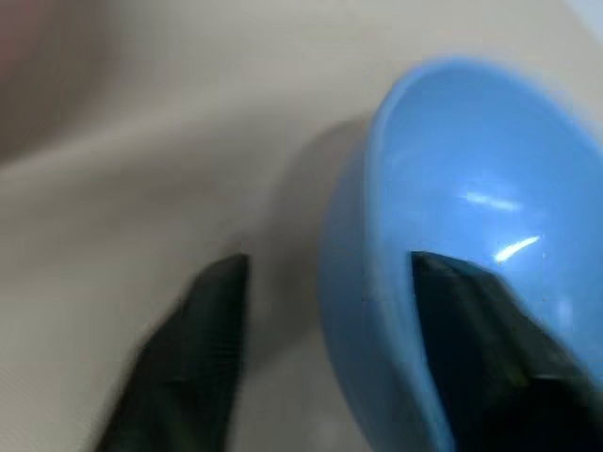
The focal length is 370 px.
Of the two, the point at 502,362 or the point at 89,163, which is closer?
the point at 502,362

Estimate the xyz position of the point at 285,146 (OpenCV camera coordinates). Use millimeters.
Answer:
(-4, -29, 135)

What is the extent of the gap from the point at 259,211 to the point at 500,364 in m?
0.079

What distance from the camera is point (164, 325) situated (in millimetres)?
71

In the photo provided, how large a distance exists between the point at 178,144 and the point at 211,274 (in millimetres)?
54

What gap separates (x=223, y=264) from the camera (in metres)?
0.085

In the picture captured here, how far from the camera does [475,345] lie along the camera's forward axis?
67 mm

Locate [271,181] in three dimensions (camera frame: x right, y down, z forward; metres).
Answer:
(-0.008, -0.015, 0.126)

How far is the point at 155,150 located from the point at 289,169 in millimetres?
45

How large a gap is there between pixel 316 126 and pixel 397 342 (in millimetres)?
93

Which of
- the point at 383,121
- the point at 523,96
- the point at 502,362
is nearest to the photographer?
the point at 502,362

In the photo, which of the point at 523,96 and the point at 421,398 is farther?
the point at 523,96

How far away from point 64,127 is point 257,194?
5.8cm

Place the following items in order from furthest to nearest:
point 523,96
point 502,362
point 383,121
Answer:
point 523,96 → point 383,121 → point 502,362

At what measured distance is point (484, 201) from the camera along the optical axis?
6.27 inches

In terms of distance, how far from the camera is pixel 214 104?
5.04 inches

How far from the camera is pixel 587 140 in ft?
0.525

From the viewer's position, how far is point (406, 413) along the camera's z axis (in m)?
0.075

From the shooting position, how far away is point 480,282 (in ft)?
0.244

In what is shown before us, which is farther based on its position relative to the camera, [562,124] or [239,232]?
[562,124]

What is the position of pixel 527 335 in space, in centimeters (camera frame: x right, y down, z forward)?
(4.0, 1.9, 6.4)

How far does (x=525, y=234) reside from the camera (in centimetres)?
16.7

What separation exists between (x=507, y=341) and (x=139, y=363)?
6.5 centimetres
